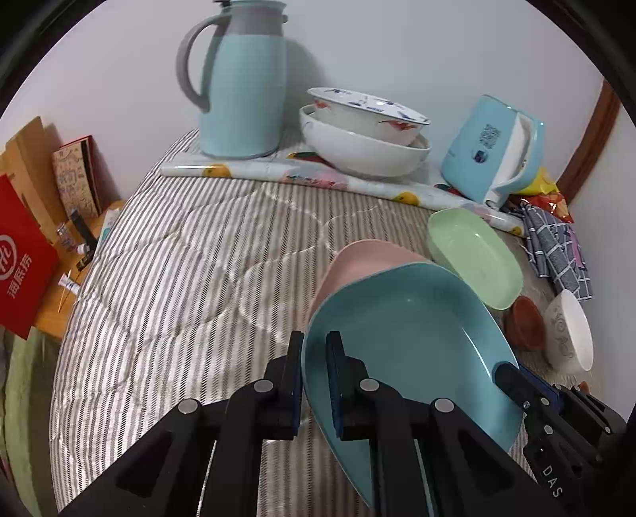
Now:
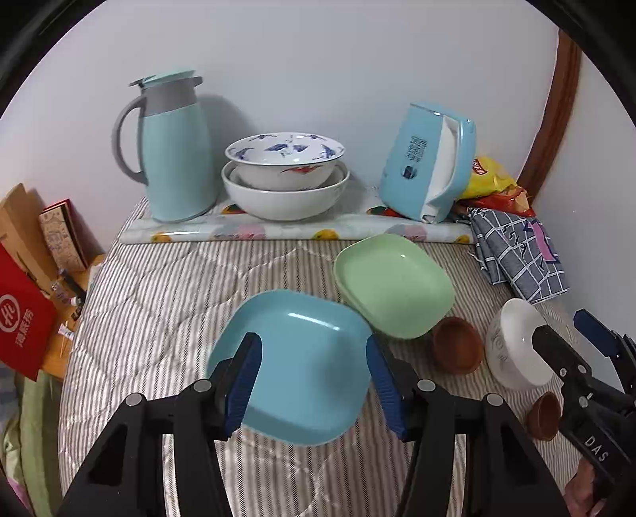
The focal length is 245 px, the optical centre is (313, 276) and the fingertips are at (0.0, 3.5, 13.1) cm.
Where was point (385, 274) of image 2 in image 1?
[462, 248]
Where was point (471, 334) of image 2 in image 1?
[537, 315]
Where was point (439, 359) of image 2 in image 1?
[518, 332]
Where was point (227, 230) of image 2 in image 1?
[304, 172]
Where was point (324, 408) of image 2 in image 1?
[434, 375]
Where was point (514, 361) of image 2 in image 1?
[573, 344]
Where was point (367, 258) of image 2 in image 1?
[447, 229]
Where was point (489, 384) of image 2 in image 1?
[542, 367]
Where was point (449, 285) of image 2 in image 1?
[517, 269]
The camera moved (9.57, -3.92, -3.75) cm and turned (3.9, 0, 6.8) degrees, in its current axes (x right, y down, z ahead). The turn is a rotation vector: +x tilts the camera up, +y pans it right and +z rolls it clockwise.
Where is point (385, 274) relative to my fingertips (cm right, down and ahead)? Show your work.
Same point in image 1: (462, 248)
Lens distortion: too large to triangulate
Depth by eye ≈ 32.4 cm
Right of the camera ≈ 9.8 cm
Down from the camera ≈ -0.2 cm
Offset = (right, down, depth) - fingertips = (9.8, -0.2, 32.4) - (0.0, 3.5, 13.1) = (9.8, -3.7, 19.3) cm
Between the fingers? no
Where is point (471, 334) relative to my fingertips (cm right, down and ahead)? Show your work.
Same point in image 1: (537, 315)
Lens distortion: too large to triangulate
Depth by eye ≈ 24.3 cm
Right of the camera ≈ 18.8 cm
Down from the camera ≈ 6.9 cm
Offset = (right, down, depth) - fingertips = (18.8, 6.9, 24.3) - (0.0, 3.5, 13.1) = (18.8, 3.4, 11.2) cm
Between the fingers? no
